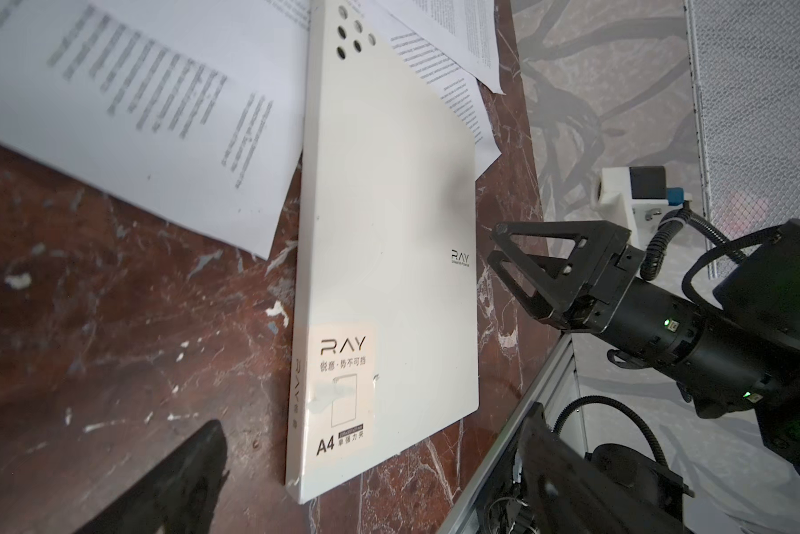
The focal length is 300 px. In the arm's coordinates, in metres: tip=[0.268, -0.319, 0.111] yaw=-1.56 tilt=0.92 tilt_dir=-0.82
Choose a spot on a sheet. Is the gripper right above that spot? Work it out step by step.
Sheet: at (164, 128)
Spot straight below the gripper: (239, 378)
Error right in the image ≈ -0.042 m
Error up in the image ≈ 0.120 m
Image right, in the arm's axes = (cos(yaw), sin(yaw)) = (cos(-1.56), sin(-1.56)) = (0.011, -1.000)
Image up, in the arm's axes = (-sin(yaw), cos(yaw)) = (1.000, 0.011)
Move = error right * image right + error up * image up = -0.042 * (0.011, -1.000) + 0.120 * (1.000, 0.011) = (0.120, 0.043) m
Goal = tip + move = (0.268, -0.319) + (0.120, 0.043) = (0.388, -0.276) m
Distance to move = sqrt(0.120^2 + 0.043^2) = 0.127 m
Lined up (within 0.02 m)? 0.127 >= 0.02, so no
